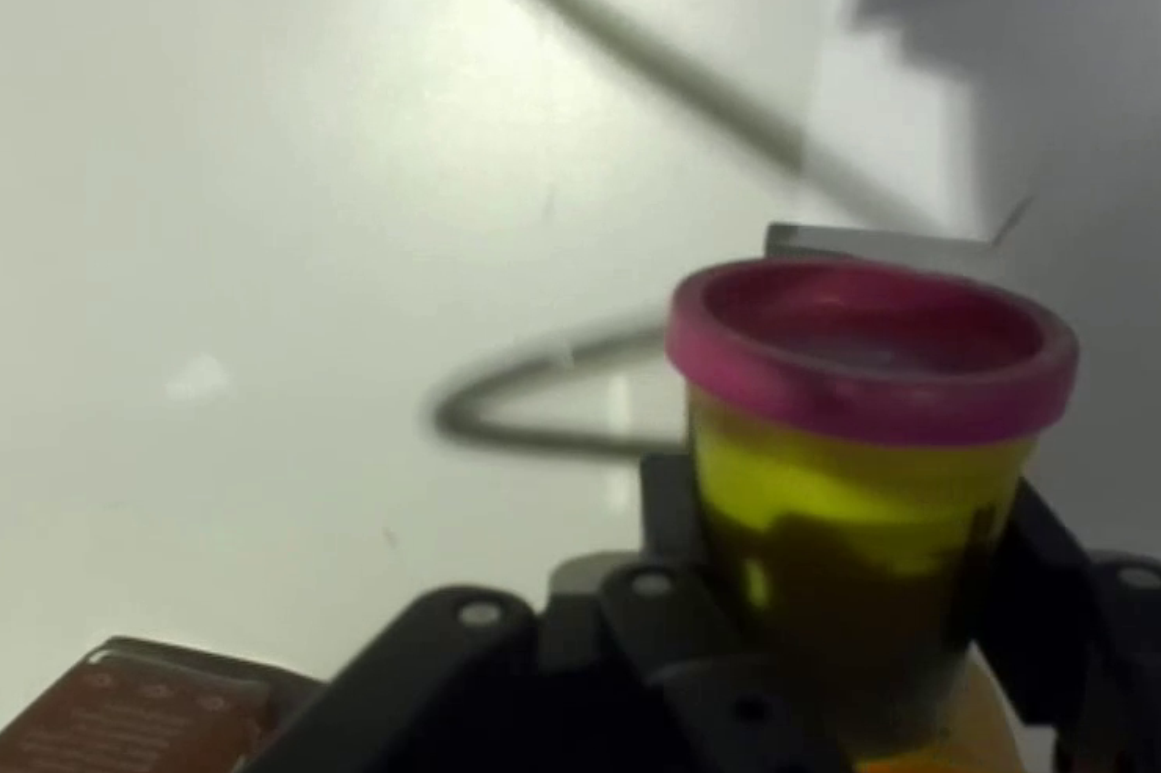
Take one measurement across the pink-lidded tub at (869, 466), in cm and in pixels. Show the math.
Actual size ≈ 3.9 cm
Edges: (687, 422), (990, 548)
Size in the image = √((990 - 687)² + (548 - 422)²) = 328 px
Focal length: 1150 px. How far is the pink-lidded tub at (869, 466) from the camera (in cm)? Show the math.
Distance from the camera = focal length × actual size / size in the image = 1150 × 3.9 / 328 = 13.7 cm
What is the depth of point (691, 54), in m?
0.18
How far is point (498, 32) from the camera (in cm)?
18.4
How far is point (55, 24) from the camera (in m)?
0.20
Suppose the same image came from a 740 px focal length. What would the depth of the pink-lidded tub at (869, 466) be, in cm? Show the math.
Distance from the camera = focal length × actual size / size in the image = 740 × 3.9 / 328 = 8.8 cm
